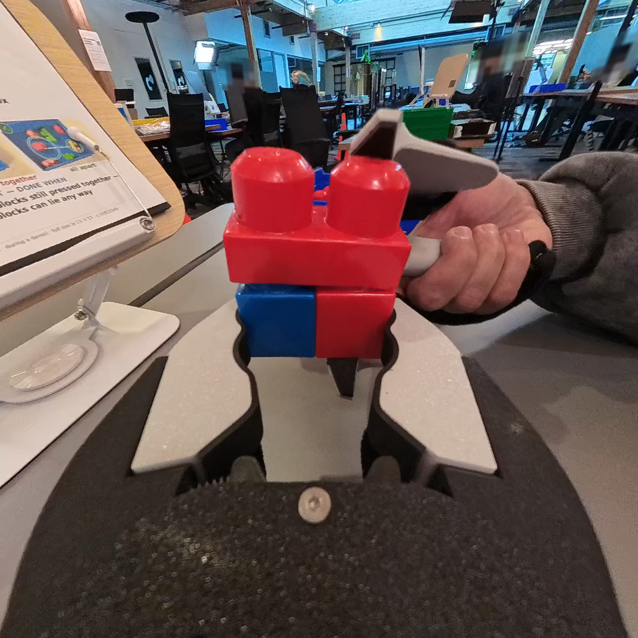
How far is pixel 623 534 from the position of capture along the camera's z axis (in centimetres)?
15.5

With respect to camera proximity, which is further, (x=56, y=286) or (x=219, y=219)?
(x=219, y=219)

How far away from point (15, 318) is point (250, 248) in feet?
1.610

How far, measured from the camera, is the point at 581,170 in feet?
0.615

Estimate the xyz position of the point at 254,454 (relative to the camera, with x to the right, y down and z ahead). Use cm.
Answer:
(-4.9, 10.3, 20.5)

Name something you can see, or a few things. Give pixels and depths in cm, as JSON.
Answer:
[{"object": "stand", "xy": [161, 199], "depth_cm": 27.2}]

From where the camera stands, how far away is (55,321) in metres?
0.363

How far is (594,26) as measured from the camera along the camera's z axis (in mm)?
4445

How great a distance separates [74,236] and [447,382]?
0.274 meters

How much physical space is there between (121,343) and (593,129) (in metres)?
5.637

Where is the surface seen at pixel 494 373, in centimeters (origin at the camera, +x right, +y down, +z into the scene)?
(16.2, 5.1, 24.8)

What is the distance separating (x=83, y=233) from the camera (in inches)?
8.39

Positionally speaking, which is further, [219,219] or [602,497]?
[219,219]

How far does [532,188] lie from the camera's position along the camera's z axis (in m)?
0.186

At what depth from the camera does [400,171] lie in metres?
0.084

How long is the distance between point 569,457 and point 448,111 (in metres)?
1.659

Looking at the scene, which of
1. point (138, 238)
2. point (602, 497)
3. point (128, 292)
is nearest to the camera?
point (602, 497)

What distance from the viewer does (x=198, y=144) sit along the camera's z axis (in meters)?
2.609
